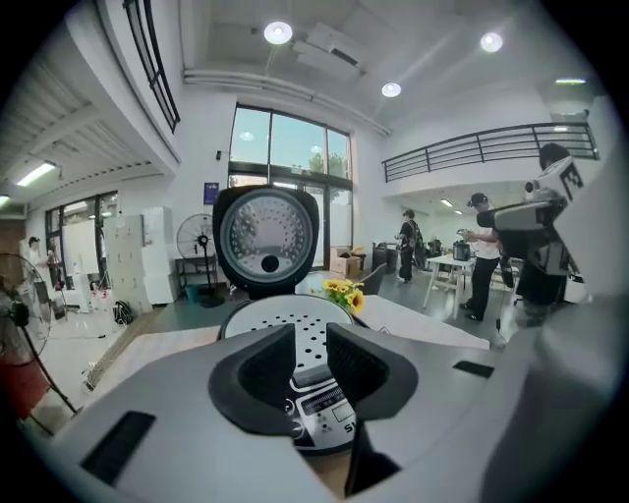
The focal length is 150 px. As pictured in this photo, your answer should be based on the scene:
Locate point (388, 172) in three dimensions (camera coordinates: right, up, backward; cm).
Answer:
(277.5, 288.6, -460.2)

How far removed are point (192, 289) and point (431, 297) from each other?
166.57 inches

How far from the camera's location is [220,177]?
2565mm

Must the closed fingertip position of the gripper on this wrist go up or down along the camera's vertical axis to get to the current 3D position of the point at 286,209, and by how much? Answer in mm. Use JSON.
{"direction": "up", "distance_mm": 161}

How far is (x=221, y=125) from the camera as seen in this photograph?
237.5 cm

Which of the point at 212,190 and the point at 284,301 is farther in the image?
the point at 212,190

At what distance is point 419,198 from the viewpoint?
4524mm

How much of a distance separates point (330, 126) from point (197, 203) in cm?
447.3

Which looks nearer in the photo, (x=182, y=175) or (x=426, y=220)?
(x=182, y=175)

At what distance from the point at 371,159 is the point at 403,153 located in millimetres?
1083

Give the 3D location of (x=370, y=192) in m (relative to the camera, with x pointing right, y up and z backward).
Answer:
(1.945, 2.014, -4.539)

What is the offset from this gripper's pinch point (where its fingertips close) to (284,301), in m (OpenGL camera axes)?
(-0.073, -0.065, -0.240)

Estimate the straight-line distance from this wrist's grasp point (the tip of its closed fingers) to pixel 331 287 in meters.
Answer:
0.49

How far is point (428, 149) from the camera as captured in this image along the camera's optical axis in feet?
10.35

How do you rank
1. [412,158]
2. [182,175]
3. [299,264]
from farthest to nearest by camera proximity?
[412,158] → [182,175] → [299,264]

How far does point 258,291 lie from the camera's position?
36.8cm

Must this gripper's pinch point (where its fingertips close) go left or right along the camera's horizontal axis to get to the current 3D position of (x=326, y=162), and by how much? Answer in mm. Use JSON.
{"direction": "right", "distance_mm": 445}

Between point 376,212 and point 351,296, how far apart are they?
5.00 metres

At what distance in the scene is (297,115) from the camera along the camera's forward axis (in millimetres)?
3356

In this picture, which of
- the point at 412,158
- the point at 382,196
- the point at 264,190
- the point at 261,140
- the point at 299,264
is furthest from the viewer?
the point at 382,196

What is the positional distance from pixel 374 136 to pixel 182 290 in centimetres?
730.9

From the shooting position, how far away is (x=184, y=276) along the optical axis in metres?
2.35

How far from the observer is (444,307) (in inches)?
71.49

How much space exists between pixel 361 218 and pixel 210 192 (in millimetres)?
4070

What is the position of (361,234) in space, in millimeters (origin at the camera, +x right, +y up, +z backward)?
(1569, 578, -4523)

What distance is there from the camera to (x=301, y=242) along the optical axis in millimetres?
400

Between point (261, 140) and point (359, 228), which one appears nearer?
point (261, 140)
